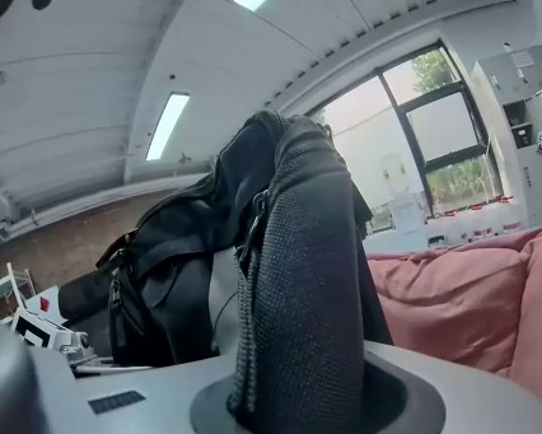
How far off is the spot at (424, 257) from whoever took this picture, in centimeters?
30.1 centimeters
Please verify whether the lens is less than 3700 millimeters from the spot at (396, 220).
Yes
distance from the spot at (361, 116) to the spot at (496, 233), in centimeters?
231.2 centimeters
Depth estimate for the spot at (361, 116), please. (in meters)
2.445 meters
